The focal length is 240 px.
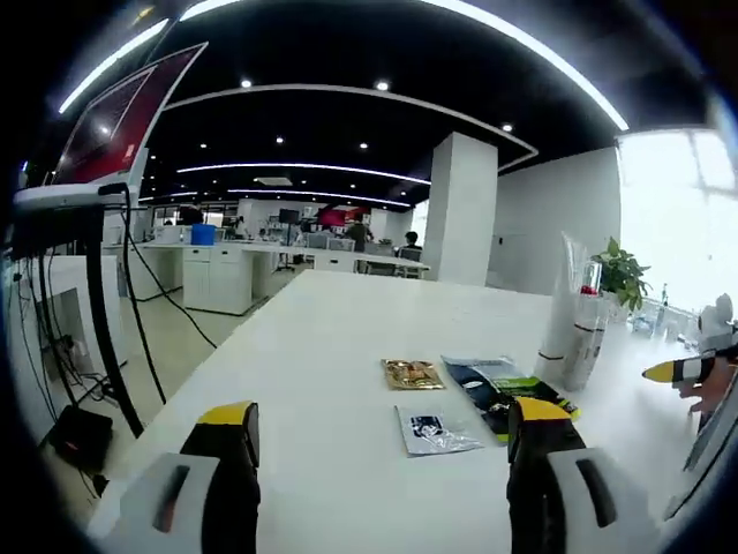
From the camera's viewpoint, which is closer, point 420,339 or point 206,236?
point 420,339

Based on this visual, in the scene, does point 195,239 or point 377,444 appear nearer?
point 377,444

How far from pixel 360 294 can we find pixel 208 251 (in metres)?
2.217

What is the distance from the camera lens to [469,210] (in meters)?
2.612

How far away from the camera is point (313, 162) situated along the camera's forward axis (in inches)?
163.94

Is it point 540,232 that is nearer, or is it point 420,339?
point 420,339

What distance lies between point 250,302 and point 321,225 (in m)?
2.471

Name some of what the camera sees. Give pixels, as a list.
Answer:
- stand [97,271]
- plant [623,272]

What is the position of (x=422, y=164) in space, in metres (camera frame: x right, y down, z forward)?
(0.760, -2.254, 3.876)

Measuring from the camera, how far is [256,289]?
2.778m

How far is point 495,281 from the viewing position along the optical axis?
10.693 ft

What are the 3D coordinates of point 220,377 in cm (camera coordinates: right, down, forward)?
(-15.3, 8.3, 18.7)

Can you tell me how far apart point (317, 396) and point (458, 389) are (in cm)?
14.1

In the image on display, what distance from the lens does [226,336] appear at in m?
1.734

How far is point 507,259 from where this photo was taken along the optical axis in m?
3.064

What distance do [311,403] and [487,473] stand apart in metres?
0.148

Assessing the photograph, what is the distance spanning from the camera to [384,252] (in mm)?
3686

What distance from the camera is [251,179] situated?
4.410m
